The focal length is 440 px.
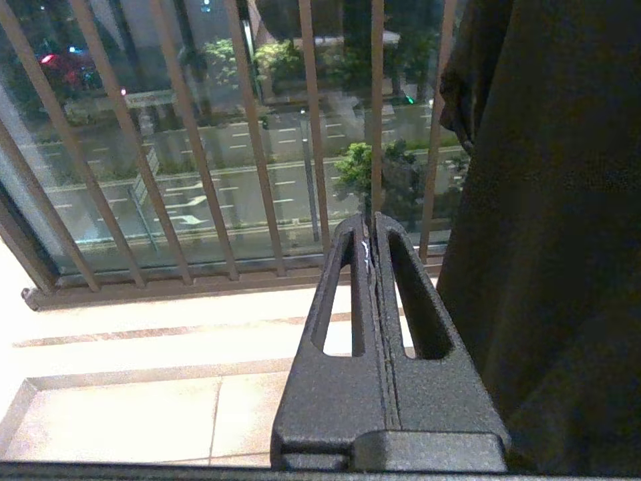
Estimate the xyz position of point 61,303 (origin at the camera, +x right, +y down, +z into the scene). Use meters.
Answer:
(-0.682, 0.166, 1.166)

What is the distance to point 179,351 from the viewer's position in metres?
1.228

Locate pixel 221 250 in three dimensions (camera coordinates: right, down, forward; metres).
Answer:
(-0.249, 0.023, 1.122)

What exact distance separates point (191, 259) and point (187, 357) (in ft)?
0.986

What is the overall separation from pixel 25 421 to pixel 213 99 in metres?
1.083

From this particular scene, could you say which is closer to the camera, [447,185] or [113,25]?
[113,25]

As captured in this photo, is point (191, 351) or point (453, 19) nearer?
point (453, 19)

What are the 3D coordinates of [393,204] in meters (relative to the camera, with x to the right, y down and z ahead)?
(0.179, -0.089, 1.054)

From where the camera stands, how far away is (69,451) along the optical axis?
1168 mm

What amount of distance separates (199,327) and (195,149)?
452mm

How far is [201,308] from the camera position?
114.8 cm

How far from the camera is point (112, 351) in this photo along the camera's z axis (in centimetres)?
122.5

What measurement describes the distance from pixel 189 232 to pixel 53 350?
1.774ft

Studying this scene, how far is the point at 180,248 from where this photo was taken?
3.597 ft

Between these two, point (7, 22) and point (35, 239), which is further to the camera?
point (35, 239)

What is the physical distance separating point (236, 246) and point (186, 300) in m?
0.209

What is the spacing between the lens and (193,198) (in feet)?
3.321

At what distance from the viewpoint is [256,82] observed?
839mm

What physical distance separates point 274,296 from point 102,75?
630 mm

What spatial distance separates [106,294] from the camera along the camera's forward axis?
1151mm

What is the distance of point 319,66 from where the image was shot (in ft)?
2.704
